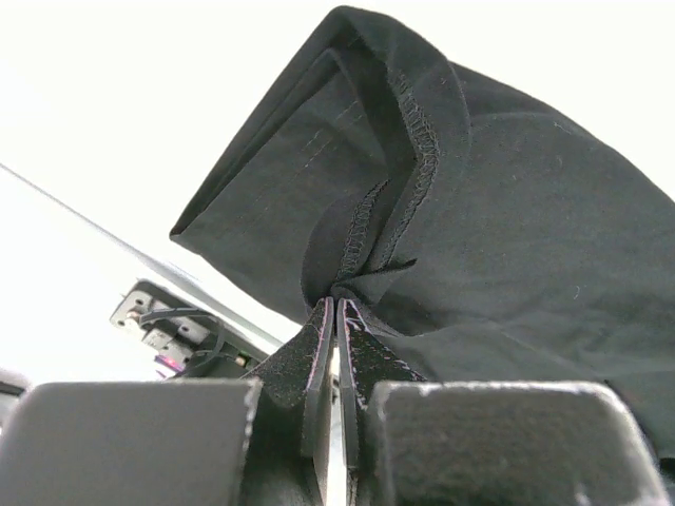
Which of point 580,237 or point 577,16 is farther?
point 580,237

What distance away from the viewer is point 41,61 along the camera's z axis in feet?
0.70

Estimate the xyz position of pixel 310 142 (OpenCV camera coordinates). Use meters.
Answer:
(-0.015, -0.060, 0.211)

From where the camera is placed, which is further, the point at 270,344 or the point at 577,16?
the point at 270,344

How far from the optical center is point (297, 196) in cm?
22.8

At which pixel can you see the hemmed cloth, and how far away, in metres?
[422, 211], 0.214 metres

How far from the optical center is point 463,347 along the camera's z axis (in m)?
0.30

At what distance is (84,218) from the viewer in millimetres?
281

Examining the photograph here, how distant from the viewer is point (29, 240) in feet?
0.98

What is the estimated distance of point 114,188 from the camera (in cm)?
26.1

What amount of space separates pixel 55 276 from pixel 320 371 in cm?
32.5

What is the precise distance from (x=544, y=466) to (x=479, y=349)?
29.1 centimetres

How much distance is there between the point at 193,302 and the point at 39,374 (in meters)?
0.26

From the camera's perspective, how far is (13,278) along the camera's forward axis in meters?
0.33

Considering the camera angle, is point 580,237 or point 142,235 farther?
point 142,235

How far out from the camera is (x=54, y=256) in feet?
1.00

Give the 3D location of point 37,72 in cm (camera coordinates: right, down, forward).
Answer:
(-16.0, -9.9, 21.7)
